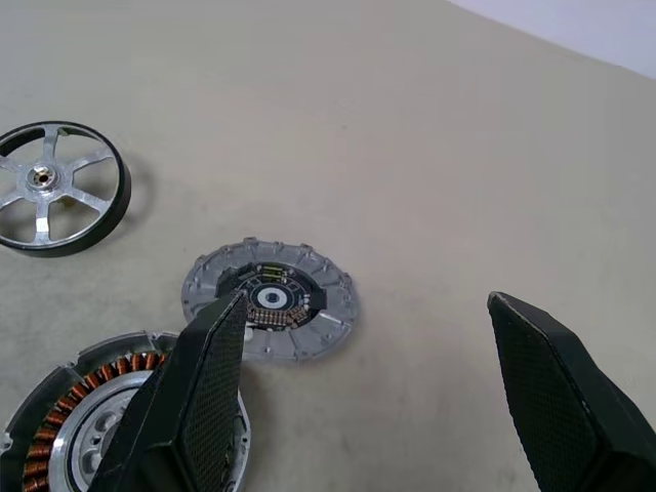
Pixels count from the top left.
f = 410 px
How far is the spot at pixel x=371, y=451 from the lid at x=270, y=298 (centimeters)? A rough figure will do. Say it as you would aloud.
Nine centimetres.

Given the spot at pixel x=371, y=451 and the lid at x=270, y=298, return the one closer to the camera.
The spot at pixel x=371, y=451.

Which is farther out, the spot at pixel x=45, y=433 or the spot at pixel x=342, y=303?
The spot at pixel x=342, y=303.

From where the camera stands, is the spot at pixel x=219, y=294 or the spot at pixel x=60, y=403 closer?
The spot at pixel x=60, y=403.

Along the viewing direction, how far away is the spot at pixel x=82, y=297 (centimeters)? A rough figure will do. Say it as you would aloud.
Twenty-two centimetres.

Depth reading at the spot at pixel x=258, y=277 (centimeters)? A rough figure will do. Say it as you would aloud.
Twenty-two centimetres.

